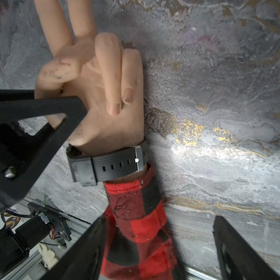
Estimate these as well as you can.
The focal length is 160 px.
Q1. How far does the hand need to go straight ahead to be even with the buckle seen at 139,160?
A1. 2.6 inches

Q2. Q: lateral offset of the buckle seen at 139,160 from the end effector's fingertips.
A2. Left 0.9 inches

Q3. How should I move — left/right, up/down — so the gripper aims at the watch seen at 111,164?
A3. Left 1.9 inches, up 0.0 inches

Q4. Given the gripper's current pointing direction, how far ahead of the fingertips is the watch seen at 111,164?
A4. 2.3 inches

